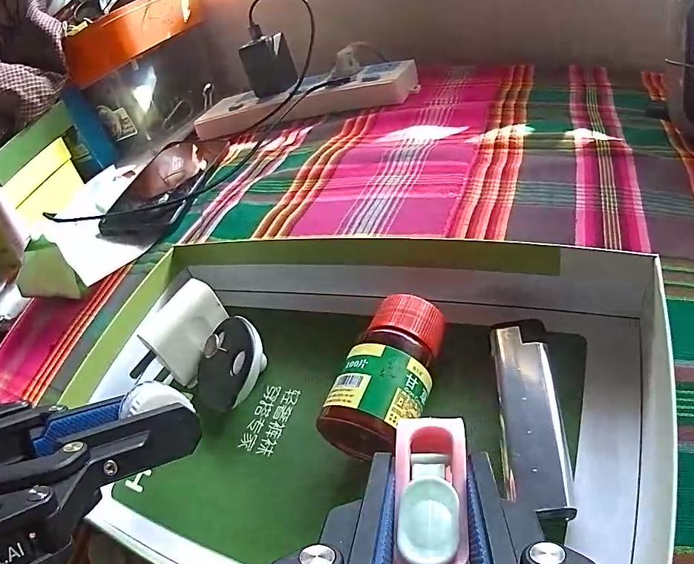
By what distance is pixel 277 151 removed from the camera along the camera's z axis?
403 millimetres

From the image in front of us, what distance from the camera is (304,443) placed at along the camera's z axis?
0.168 metres

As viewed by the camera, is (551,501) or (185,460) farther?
(185,460)

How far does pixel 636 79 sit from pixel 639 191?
235 mm

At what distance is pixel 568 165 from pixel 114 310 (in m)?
0.322

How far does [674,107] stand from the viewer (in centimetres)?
25.5

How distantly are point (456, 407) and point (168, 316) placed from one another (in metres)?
0.134

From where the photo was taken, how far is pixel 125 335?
0.221 meters

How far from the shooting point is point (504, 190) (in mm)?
258

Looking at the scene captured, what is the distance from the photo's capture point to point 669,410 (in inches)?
3.88

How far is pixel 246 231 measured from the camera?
306 millimetres

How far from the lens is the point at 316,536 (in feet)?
0.453

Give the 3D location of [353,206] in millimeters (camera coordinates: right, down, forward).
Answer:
(3, -48, 287)

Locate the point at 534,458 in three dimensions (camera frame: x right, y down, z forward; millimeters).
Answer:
(57, 54, 125)

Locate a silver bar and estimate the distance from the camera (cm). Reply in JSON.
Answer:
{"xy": [532, 420], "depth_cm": 13.4}

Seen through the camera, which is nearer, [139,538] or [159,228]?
[139,538]

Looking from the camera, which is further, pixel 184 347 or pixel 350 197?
pixel 350 197

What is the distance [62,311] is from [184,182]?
0.153 metres
